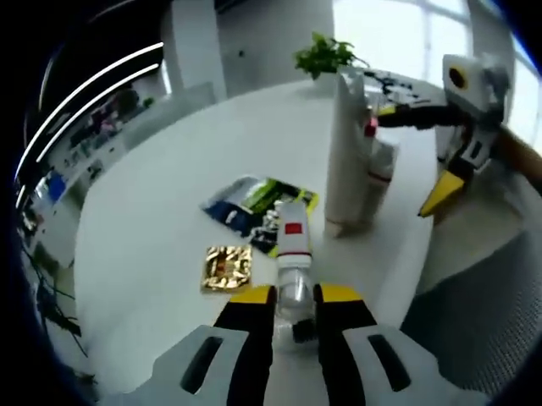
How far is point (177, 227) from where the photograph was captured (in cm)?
24.9

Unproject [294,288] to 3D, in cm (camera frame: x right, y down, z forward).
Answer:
(0.4, 5.4, 11.2)

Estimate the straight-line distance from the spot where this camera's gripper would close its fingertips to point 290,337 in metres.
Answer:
0.08

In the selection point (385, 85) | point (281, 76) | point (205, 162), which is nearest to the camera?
point (205, 162)

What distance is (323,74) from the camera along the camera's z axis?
74.2 centimetres

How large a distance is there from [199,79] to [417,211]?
285.2cm

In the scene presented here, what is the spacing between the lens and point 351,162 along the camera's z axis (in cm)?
13.4

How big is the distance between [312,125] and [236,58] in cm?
298.5

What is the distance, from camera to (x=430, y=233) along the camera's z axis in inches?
7.90

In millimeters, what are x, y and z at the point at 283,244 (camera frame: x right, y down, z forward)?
(-4, 29, 144)

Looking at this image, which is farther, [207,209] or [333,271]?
[207,209]

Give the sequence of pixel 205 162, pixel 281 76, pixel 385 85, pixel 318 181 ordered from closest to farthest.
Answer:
1. pixel 318 181
2. pixel 205 162
3. pixel 385 85
4. pixel 281 76

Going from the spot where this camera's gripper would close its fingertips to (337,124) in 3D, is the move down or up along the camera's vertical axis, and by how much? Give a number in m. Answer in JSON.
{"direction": "up", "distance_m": 0.108}

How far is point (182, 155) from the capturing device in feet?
1.41

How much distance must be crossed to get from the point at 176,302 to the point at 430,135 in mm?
780

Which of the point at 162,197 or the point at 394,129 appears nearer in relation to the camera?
the point at 162,197

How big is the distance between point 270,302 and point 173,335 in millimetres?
163

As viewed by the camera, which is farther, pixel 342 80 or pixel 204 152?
pixel 204 152

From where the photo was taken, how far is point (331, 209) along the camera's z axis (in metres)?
0.18

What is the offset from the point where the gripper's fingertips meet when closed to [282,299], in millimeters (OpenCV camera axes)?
(-1, 10, -16)

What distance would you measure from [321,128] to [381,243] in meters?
0.36

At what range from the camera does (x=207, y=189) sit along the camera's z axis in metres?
0.31

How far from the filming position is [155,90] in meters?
2.72

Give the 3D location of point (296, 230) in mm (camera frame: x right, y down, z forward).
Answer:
(7, 19, 153)

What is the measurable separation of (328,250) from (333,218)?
43 millimetres

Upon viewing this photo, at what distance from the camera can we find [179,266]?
7.95 inches

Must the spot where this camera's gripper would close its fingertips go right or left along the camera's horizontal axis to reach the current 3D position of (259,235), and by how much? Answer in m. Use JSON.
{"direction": "left", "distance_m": 0.034}
